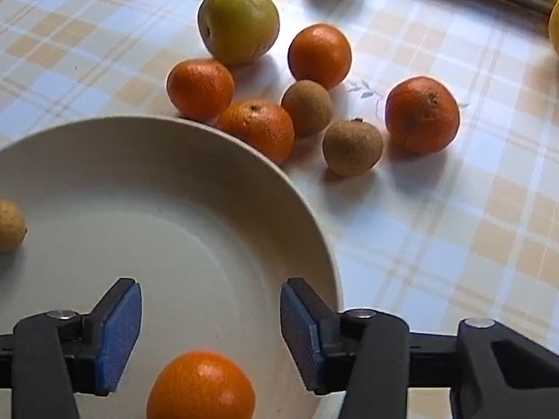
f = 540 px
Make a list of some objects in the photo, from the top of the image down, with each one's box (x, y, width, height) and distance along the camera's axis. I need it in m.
1. orange fruit: [287, 23, 66, 67], 0.278 m
2. orange fruit: [166, 59, 69, 62], 0.273 m
3. orange fruit: [384, 76, 76, 77], 0.244 m
4. brown longan fruit: [281, 80, 52, 58], 0.264 m
5. orange fruit: [217, 98, 78, 66], 0.248 m
6. brown longan fruit: [321, 119, 63, 58], 0.244 m

